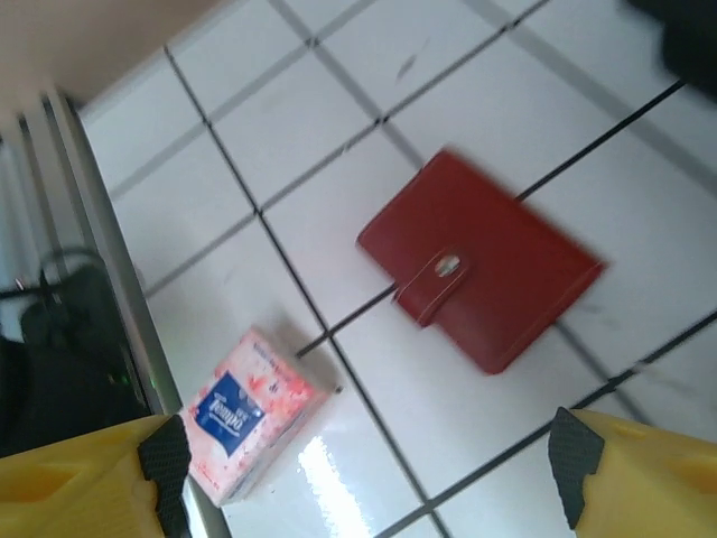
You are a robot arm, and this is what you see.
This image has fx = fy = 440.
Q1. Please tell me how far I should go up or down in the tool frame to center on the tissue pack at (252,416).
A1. 8.6 cm down

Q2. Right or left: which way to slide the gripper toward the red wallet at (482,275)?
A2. right

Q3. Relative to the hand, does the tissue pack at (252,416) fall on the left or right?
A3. left

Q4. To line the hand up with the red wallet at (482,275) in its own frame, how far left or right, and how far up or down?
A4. 5.9 cm right and 2.7 cm down

